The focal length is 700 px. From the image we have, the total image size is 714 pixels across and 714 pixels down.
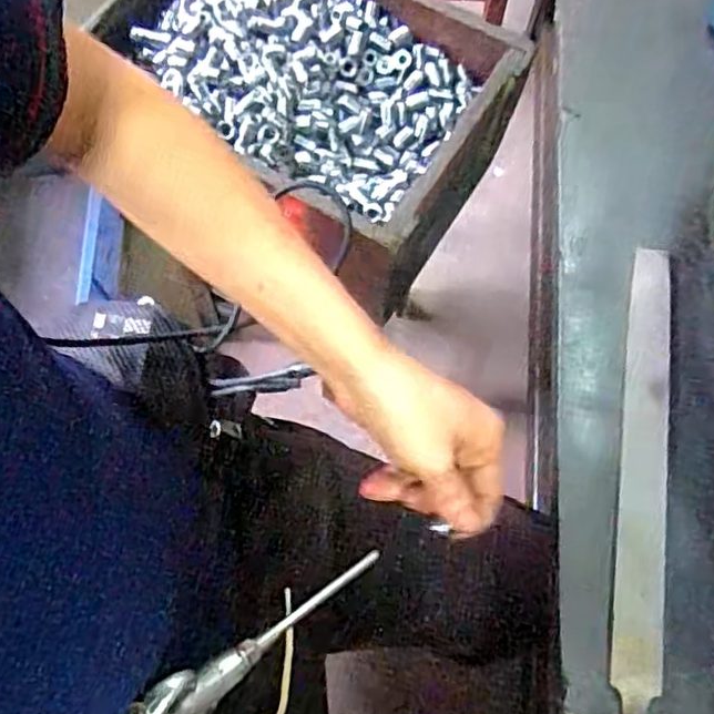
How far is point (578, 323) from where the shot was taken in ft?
1.430

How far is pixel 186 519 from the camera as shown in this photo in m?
0.458

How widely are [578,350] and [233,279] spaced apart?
20.9 cm

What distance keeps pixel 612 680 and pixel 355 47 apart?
519 millimetres

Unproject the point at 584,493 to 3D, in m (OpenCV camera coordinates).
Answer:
(0.124, 0.075, 0.395)

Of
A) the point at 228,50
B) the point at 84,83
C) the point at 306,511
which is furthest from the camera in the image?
the point at 228,50

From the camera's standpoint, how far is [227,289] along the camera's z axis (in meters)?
0.381

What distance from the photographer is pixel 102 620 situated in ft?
1.288

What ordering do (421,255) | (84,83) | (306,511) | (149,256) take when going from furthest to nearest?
(149,256)
(421,255)
(306,511)
(84,83)

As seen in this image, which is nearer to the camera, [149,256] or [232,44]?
[232,44]

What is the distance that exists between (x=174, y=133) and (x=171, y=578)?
10.55 inches

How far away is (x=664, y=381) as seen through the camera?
16.20 inches

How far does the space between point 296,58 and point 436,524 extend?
418 mm

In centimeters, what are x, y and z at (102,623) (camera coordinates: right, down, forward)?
(-14.5, 15.2, 39.1)

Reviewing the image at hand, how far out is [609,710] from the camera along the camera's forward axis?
35.2 cm

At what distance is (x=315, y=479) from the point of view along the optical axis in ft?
1.746

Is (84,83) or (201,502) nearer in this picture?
(84,83)

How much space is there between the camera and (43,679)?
0.359 m

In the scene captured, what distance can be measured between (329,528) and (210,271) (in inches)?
9.30

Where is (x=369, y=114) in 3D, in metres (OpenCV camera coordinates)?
(0.011, -0.219, 0.630)

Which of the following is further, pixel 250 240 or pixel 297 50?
pixel 297 50

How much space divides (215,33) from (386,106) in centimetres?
16.4

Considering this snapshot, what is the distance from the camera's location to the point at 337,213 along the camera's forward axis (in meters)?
0.523
